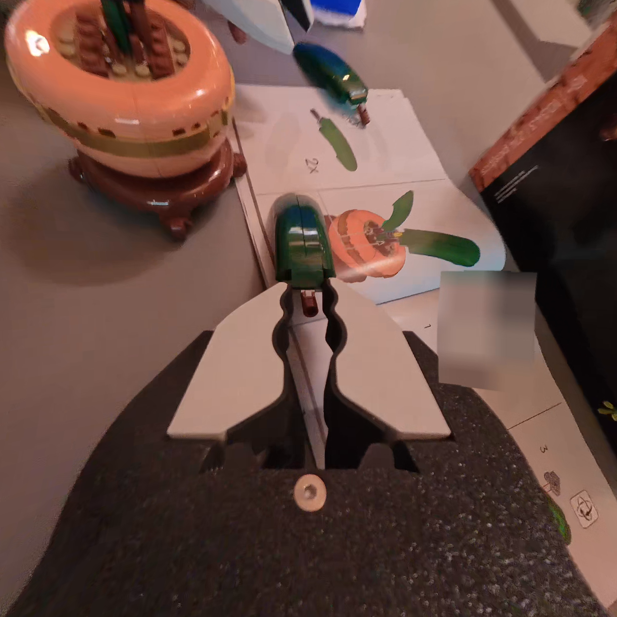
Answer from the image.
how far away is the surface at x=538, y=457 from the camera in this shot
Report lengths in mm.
roughly 166 mm

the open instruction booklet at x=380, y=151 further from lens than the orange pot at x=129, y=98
yes

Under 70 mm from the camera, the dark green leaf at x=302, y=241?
no

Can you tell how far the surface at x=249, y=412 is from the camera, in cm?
roughly 7 cm

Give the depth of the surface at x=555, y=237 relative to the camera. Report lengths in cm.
roughly 19 cm

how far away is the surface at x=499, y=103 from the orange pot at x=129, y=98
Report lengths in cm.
roughly 36 cm

